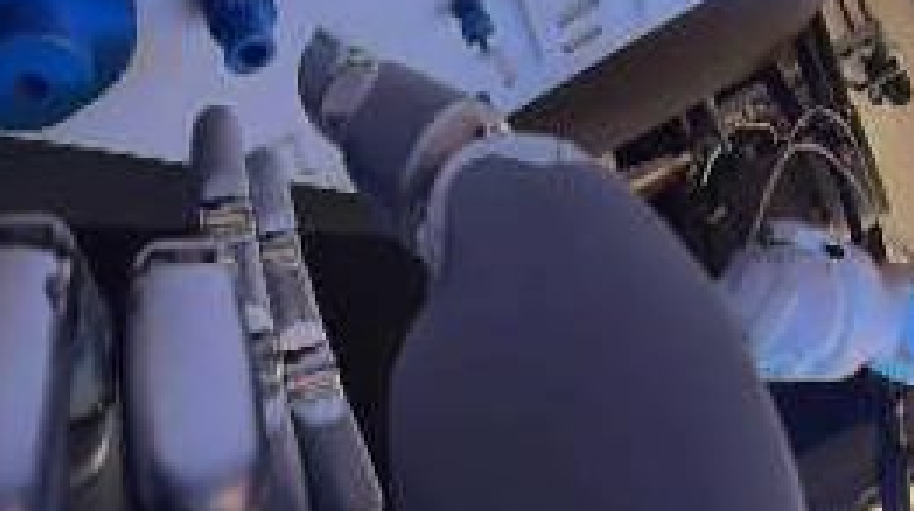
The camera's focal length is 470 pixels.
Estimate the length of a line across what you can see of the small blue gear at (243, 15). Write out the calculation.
Physical span ≈ 2.2 cm
Endpoints: (210, 33), (275, 0)
Apparent span = √((275 − 210)² + (33 − 0)²) = 73 px
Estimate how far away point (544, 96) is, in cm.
34.2
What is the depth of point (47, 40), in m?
0.091
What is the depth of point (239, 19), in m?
0.129
